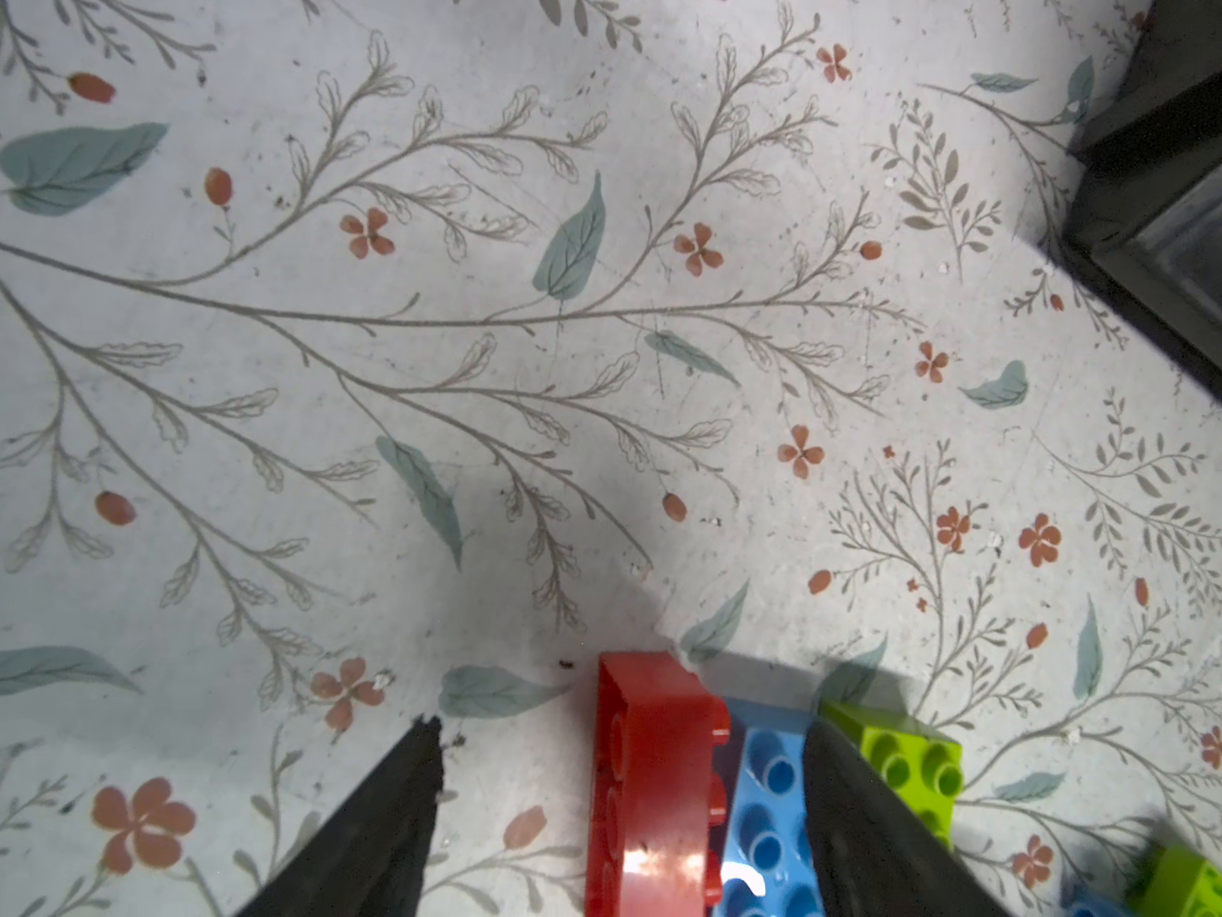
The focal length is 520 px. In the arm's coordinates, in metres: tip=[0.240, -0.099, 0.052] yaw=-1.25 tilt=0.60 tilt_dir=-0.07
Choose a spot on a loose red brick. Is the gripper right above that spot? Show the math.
Loose red brick: pixel (655, 795)
Going straight down, the gripper lands at: (595, 706)
Error right in the picture ≈ 0.010 m
Error up in the picture ≈ -0.013 m
Picture right, in the arm's axes = (cos(yaw), sin(yaw)) = (cos(-1.25), sin(-1.25)) = (0.315, -0.949)
Picture up, in the arm's axes = (-sin(yaw), cos(yaw)) = (0.949, 0.315)
Move = error right × picture right + error up × picture up = 0.010 × (0.315, -0.949) + (-0.013) × (0.949, 0.315) = (-0.009, -0.014) m
New position = tip + move = (0.240, -0.099) + (-0.009, -0.014) = (0.231, -0.113) m
Length of the move = √((-0.009)² + (-0.014)²) = 0.017 m
Lined up (within 0.02 m)? 0.017 < 0.02, so yes
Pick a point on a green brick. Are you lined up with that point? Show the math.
Green brick: pixel (916, 763)
Going straight down, the gripper lands at: (595, 706)
Error right in the picture ≈ 0.085 m
Error up in the picture ≈ -0.022 m
Picture right, in the arm's axes = (cos(yaw), sin(yaw)) = (cos(-1.25), sin(-1.25)) = (0.315, -0.949)
Picture up, in the arm's axes = (-sin(yaw), cos(yaw)) = (0.949, 0.315)
Move = error right × picture right + error up × picture up = 0.085 × (0.315, -0.949) + (-0.022) × (0.949, 0.315) = (0.006, -0.088) m
New position = tip + move = (0.240, -0.099) + (0.006, -0.088) = (0.246, -0.187) m
Length of the move = √(0.006² + (-0.088)²) = 0.088 m
Lined up (within 0.02 m)? 0.088 ≥ 0.02, so no
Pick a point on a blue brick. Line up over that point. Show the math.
Blue brick: pixel (766, 801)
Going straight down, the gripper lands at: (595, 706)
Error right in the picture ≈ 0.042 m
Error up in the picture ≈ -0.025 m
Picture right, in the arm's axes = (cos(yaw), sin(yaw)) = (cos(-1.25), sin(-1.25)) = (0.315, -0.949)
Picture up, in the arm's axes = (-sin(yaw), cos(yaw)) = (0.949, 0.315)
Move = error right × picture right + error up × picture up = 0.042 × (0.315, -0.949) + (-0.025) × (0.949, 0.315) = (-0.010, -0.048) m
New position = tip + move = (0.240, -0.099) + (-0.010, -0.048) = (0.230, -0.147) m
Length of the move = √((-0.010)² + (-0.048)²) = 0.049 m
Lined up before moving (within 0.02 m)? 0.049 ≥ 0.02, so no
